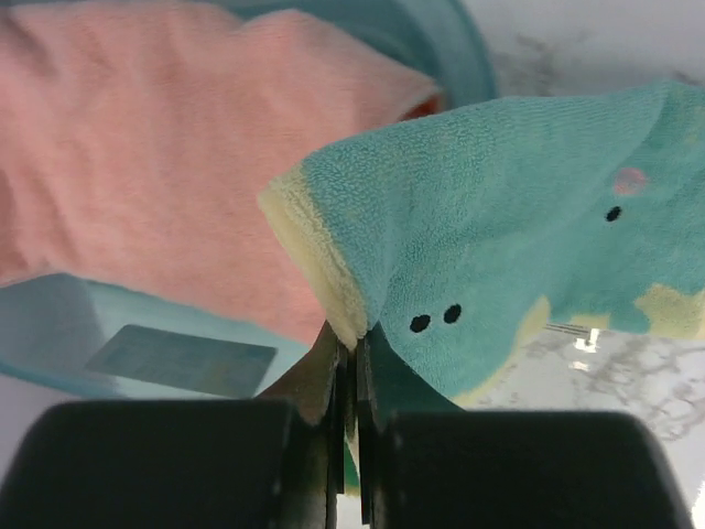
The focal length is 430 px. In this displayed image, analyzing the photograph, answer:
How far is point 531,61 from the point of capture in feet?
0.71

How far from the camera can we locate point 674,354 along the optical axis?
0.26 meters

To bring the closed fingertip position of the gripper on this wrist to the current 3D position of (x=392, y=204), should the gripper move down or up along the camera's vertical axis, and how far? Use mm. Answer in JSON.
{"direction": "up", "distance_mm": 37}

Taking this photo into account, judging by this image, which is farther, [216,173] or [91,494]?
[216,173]

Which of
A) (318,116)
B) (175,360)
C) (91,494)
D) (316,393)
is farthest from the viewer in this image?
(175,360)

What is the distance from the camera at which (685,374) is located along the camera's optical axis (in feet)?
0.86

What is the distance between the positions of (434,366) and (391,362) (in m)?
0.08

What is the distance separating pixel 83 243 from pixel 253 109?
0.17 meters

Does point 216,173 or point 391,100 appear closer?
point 391,100

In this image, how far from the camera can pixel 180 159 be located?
0.835 ft

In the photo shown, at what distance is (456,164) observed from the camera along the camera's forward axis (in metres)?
0.14

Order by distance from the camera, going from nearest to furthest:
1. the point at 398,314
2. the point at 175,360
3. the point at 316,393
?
1. the point at 316,393
2. the point at 398,314
3. the point at 175,360

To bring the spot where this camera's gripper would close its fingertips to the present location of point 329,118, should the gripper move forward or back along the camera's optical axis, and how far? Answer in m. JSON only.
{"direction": "forward", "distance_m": 0.052}

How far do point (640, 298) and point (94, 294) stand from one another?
37.5cm

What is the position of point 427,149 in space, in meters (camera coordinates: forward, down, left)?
(0.131, -0.035, -0.021)

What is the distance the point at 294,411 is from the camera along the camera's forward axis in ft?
0.14

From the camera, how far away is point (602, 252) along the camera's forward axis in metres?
0.22

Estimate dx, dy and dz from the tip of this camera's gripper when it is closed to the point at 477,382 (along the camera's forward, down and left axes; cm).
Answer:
(3.8, 3.2, -5.3)

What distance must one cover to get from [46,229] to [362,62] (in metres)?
0.25

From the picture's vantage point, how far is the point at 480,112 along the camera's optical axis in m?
0.14

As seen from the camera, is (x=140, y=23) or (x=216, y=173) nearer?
(x=140, y=23)

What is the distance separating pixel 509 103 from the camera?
141 millimetres

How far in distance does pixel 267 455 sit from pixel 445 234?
4.82 inches

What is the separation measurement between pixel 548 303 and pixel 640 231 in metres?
0.06

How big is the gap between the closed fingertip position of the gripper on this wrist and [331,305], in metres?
0.04

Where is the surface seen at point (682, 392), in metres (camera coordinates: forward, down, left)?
(0.266, 0.079, -0.202)

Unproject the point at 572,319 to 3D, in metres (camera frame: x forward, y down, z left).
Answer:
(0.234, 0.029, -0.116)
